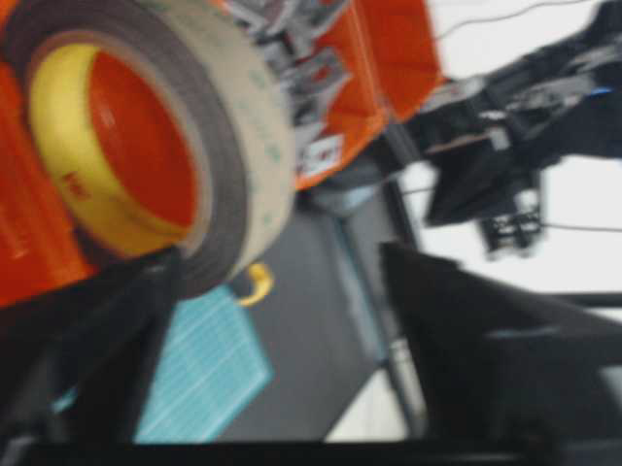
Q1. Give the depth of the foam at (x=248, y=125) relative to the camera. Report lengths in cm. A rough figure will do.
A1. 18 centimetres

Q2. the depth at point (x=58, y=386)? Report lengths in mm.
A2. 89 millimetres

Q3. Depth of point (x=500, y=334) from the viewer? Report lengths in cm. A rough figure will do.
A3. 10 centimetres

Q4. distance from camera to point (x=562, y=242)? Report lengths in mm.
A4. 830 millimetres

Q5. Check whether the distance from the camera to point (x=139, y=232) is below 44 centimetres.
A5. yes

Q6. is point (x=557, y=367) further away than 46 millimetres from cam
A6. yes

